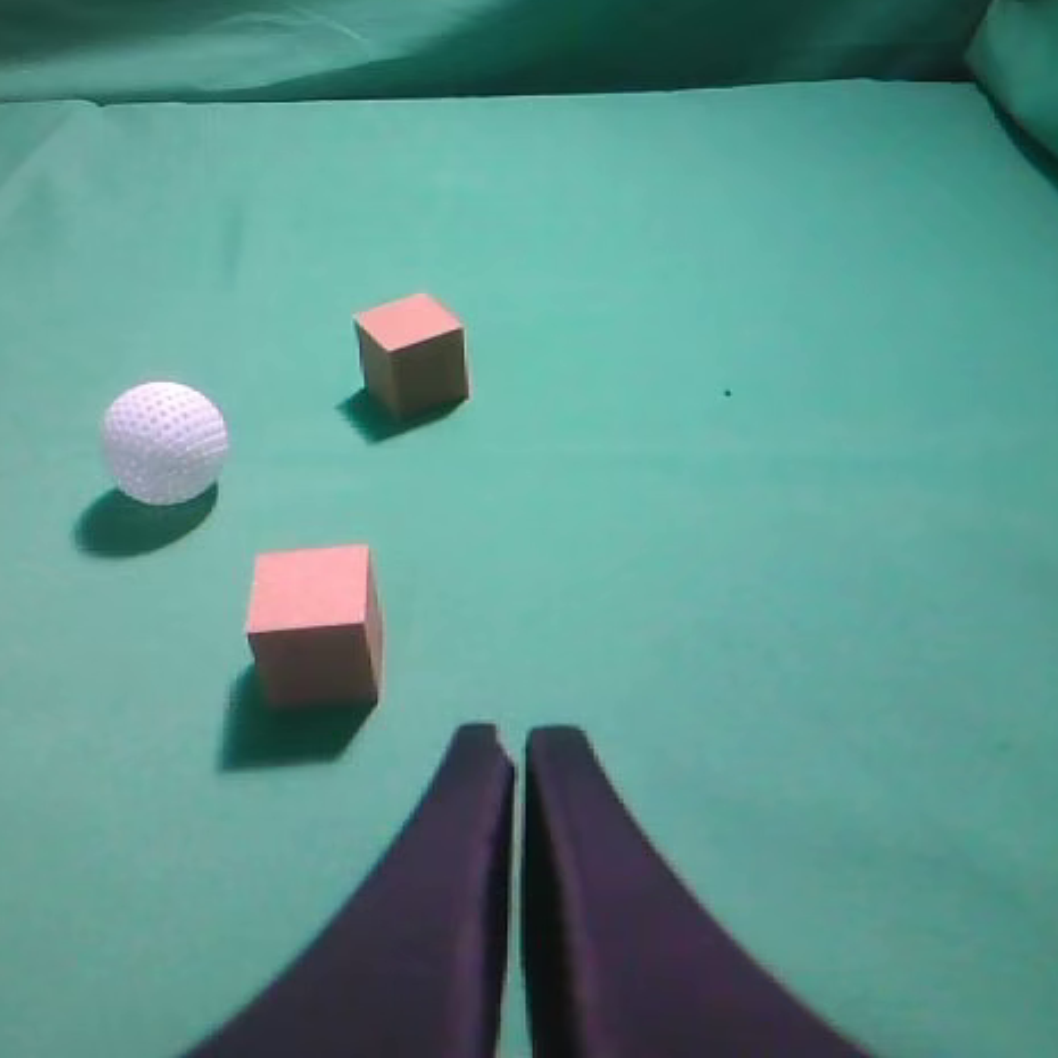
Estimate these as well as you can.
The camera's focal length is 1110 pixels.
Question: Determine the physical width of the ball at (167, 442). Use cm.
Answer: 3.8 cm.

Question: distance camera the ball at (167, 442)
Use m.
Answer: 0.348 m.

